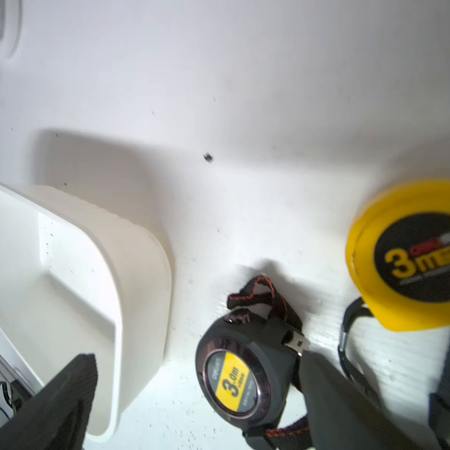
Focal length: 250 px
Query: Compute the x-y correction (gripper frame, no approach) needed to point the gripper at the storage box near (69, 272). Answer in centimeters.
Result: left 15.2 / down 9.5
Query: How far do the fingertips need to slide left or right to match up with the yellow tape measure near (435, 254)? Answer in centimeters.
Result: right 9.2
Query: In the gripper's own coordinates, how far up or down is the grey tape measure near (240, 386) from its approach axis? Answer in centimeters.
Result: down 5.4
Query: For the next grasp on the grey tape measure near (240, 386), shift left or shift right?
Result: right
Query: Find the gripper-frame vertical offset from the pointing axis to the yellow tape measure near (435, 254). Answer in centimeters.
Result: up 3.4
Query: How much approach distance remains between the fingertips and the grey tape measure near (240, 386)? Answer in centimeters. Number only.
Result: 2.8
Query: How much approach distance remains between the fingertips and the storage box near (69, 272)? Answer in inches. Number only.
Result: 7.1
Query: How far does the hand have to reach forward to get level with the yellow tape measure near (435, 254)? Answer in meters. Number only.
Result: 0.020
